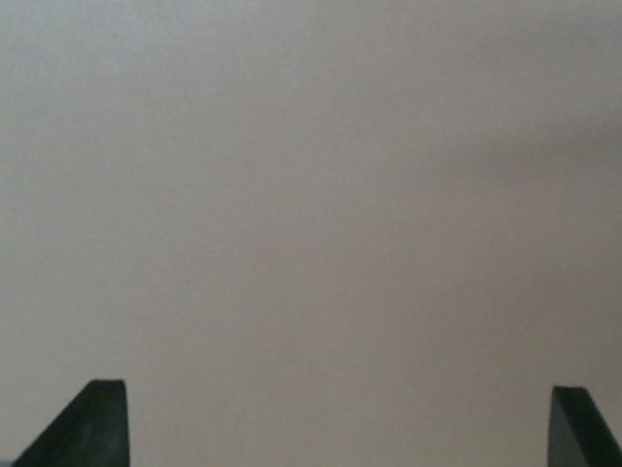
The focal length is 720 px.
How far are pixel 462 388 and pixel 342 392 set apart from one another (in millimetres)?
113

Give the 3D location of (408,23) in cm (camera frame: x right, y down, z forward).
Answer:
(8.1, -17.6, 57.9)

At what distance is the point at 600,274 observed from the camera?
633 millimetres

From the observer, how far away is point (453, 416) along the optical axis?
0.69 m

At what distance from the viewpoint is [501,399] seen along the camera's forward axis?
679 mm

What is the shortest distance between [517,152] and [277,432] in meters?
0.35

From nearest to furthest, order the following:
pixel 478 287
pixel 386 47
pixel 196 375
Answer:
1. pixel 386 47
2. pixel 478 287
3. pixel 196 375

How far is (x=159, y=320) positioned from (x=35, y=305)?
0.369 feet

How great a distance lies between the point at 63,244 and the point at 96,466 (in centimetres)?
54.8

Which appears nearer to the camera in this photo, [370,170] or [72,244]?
[370,170]

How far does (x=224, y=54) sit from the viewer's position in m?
0.60

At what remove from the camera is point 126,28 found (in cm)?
60.0

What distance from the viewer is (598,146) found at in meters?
0.60

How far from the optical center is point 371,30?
58.3cm

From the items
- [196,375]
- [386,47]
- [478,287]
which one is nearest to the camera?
[386,47]

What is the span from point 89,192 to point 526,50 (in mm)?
398

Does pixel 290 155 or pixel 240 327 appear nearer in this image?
pixel 290 155

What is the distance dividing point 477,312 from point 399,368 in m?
0.09

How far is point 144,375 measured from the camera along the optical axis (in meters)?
0.70

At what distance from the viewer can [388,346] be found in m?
0.67

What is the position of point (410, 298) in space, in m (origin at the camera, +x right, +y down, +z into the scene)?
(0.091, 0.058, 0.655)

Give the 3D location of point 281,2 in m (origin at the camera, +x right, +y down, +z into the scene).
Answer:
(-0.025, -0.191, 0.582)
